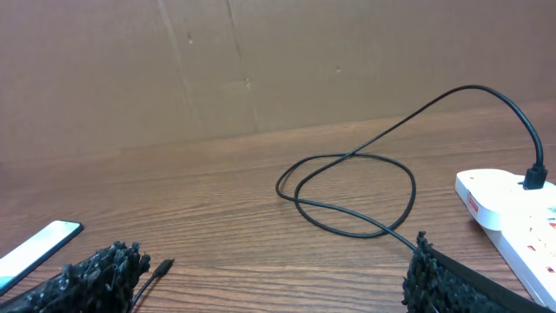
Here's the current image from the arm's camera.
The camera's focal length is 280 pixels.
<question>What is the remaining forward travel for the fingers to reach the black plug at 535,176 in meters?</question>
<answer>0.165 m.</answer>
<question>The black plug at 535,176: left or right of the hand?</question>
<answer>Right.</answer>
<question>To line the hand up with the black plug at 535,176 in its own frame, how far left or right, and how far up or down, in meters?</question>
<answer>Right 0.247 m and down 0.059 m.</answer>
